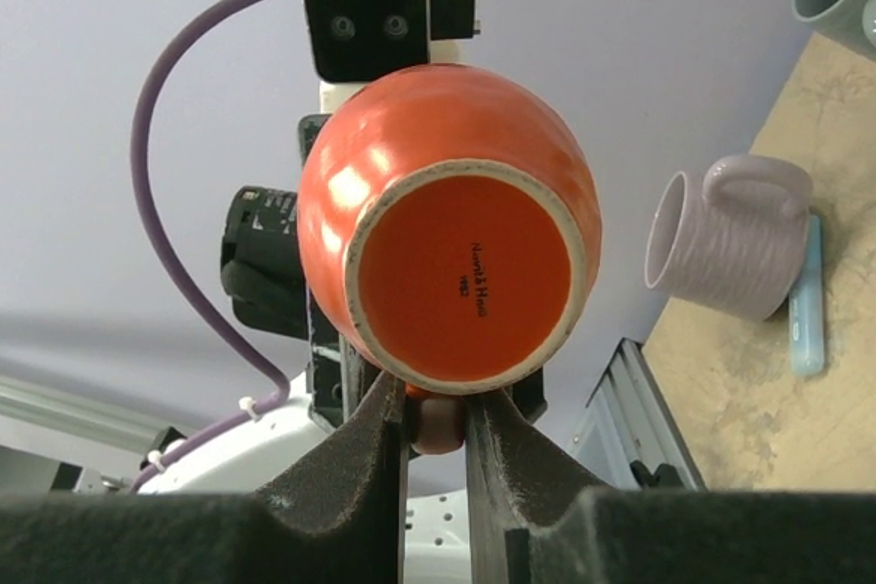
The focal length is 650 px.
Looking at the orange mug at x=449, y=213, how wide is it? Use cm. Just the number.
5.6
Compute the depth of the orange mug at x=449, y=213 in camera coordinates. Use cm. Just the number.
9.9
